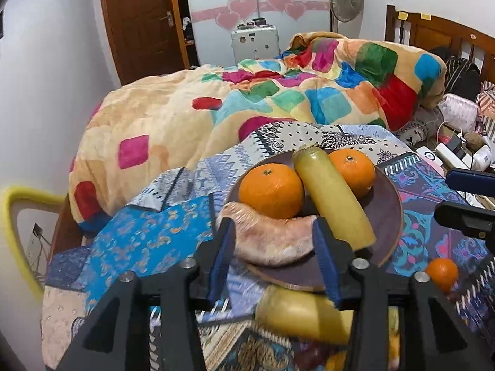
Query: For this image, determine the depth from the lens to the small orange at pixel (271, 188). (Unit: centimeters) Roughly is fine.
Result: 19 cm.
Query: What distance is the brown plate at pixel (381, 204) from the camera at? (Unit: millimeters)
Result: 216 mm.
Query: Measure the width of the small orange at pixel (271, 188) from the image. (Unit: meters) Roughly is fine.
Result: 0.06 m.
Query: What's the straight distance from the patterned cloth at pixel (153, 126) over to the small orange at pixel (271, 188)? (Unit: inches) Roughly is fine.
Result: 17 in.
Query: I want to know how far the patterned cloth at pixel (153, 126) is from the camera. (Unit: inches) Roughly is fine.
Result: 18 in.
